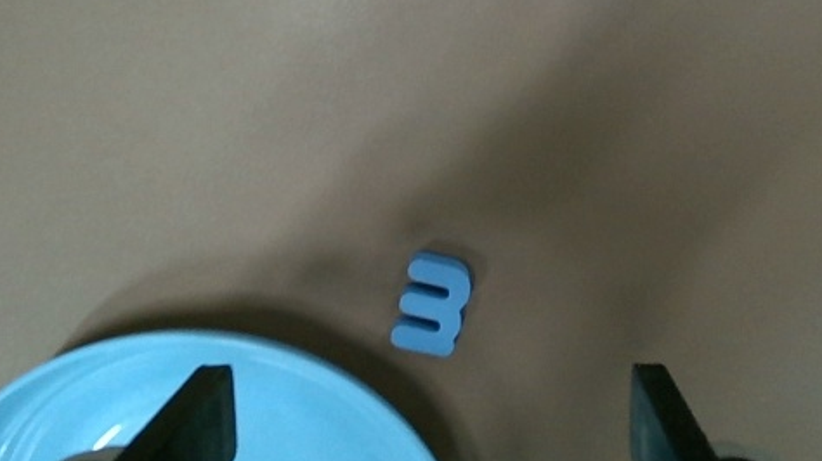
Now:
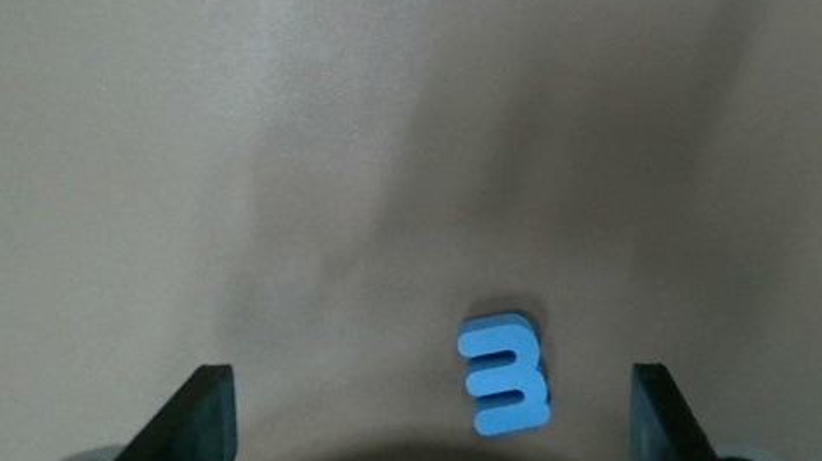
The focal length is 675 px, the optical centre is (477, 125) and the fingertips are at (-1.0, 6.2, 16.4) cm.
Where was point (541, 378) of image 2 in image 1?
[459, 320]
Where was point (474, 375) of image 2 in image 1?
[408, 295]
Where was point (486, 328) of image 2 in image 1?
[436, 263]
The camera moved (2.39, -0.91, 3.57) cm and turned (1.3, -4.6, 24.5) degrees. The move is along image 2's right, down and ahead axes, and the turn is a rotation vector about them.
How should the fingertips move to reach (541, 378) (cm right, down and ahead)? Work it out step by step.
In image 1: (459, 320)
Lens distortion: small
Without the rotation = (459, 320) rotated by (-1.3, 4.6, -24.5) degrees = (599, 316)
Shift in y = 316 - 378 = -62 px
Pixels from centre = 316 - 125 = 191 px
Depth = (focal length · move down - pixels from centre · move ahead) / shift = (675 · (-0.91) - 191 · 3.57) / (-62) = (-614.25 - 681.87) / (-62) = -1296.12 / (-62) = 20.9 cm
Right of the camera = (x - centre x) · depth / focal length = (541 - 477) · 20.9 / 675 = 2.0 cm
Down from the camera = (y - centre y) · depth / focal length = (378 - 125) · 20.9 / 675 = 7.8 cm
Offset = (right, down, depth) - fingertips = (2.0, 7.8, 20.9) - (-1.0, 6.2, 16.4) = (3.0, 1.6, 4.5) cm
Between the fingers? no
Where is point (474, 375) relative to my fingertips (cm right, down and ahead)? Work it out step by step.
In image 1: (408, 295)
Lens distortion: small
Without the rotation = (408, 295) rotated by (-1.3, 4.6, -24.5) degrees = (541, 313)
Shift in x = 541 - 474 = 67 px
Pixels from centre = 541 - 477 = 64 px
Depth = (focal length · move right - pixels from centre · move ahead) / shift = (675 · 2.39 - 64 · 3.57) / 67 = (1613.25 - 228.48) / 67 = 1384.77 / 67 = 20.7 cm
Right of the camera = (x - centre x) · depth / focal length = (474 - 477) · 20.7 / 675 = -0.1 cm
Down from the camera = (y - centre y) · depth / focal length = (375 - 125) · 20.7 / 675 = 7.7 cm
Offset = (right, down, depth) - fingertips = (-0.1, 7.7, 20.7) - (-1.0, 6.2, 16.4) = (0.9, 1.5, 4.3) cm
Between the fingers? no
